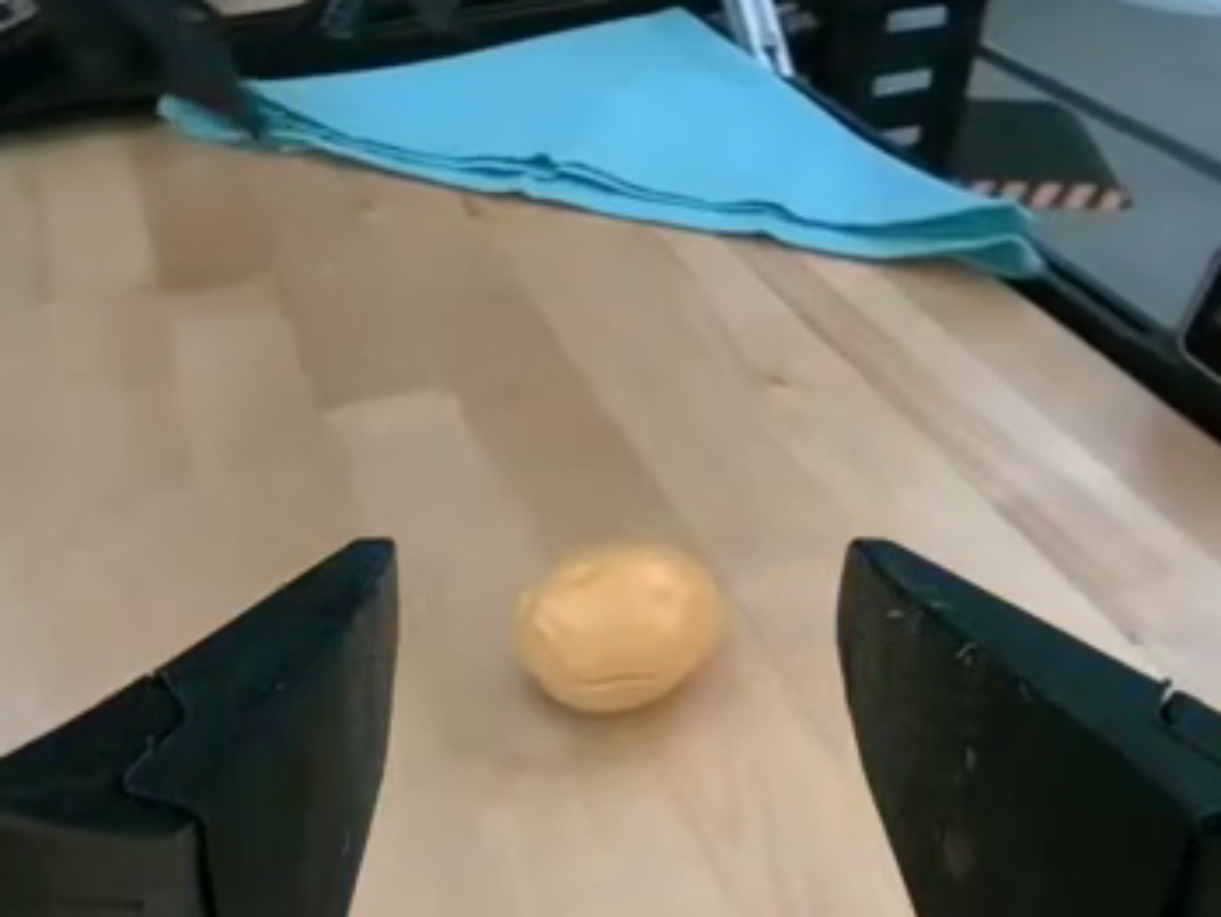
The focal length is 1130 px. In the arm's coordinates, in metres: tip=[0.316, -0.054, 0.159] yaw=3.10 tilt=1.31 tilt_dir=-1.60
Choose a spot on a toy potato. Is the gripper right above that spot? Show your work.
Toy potato: at (619, 622)
Where the gripper would land: below the image
Error right in the image ≈ 0.008 m
Error up in the image ≈ 0.124 m
Image right, in the arm's axes = (cos(yaw), sin(yaw)) = (cos(3.10), sin(3.10)) = (-0.999, 0.042)
Image up, in the arm's axes = (-sin(yaw), cos(yaw)) = (-0.042, -0.999)
Move = error right × image right + error up × image up = 0.008 × (-0.999, 0.042) + 0.124 × (-0.042, -0.999) = (-0.013, -0.124) m
Goal = tip + move = (0.316, -0.054) + (-0.013, -0.124) = (0.303, -0.178) m
Distance to move = √((-0.013)² + (-0.124)²) = 0.125 m
Lined up (within 0.02 m)? 0.125 ≥ 0.02, so no
